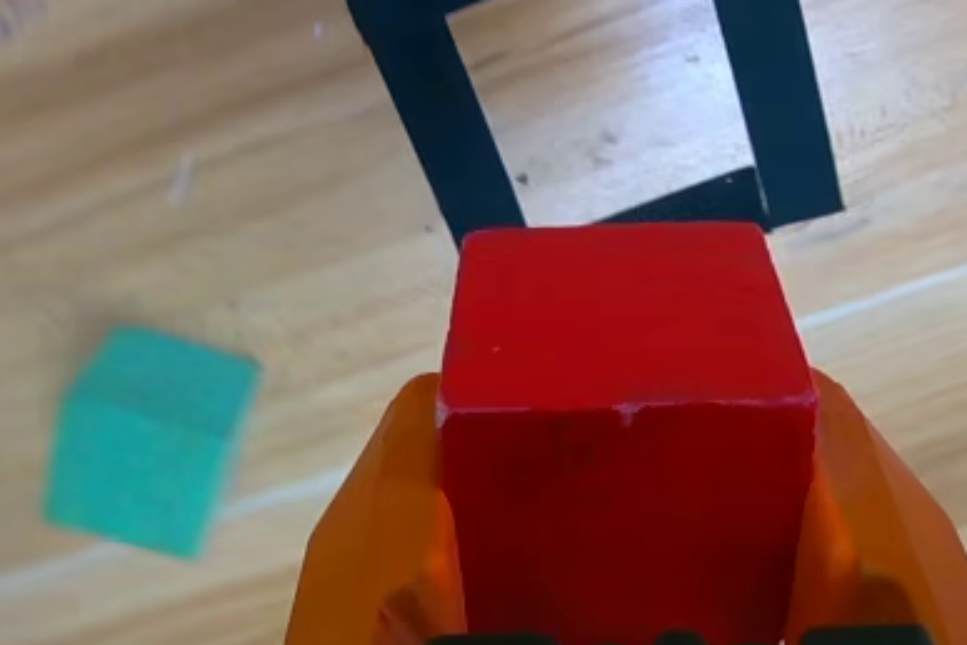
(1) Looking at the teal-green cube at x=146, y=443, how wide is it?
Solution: Around 4.2 cm
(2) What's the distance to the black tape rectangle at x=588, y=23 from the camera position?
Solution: Around 23.8 cm
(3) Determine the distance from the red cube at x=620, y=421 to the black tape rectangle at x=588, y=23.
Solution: Around 15.8 cm
